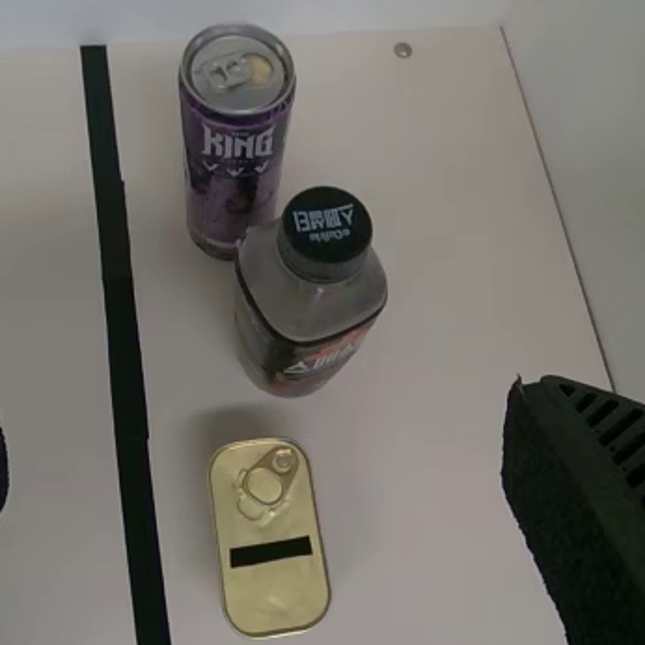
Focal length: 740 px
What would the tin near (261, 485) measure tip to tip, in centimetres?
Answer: roughly 10.1 centimeters
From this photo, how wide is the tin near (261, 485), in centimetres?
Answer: roughly 5.4 centimeters
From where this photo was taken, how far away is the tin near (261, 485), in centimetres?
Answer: roughly 39.1 centimeters
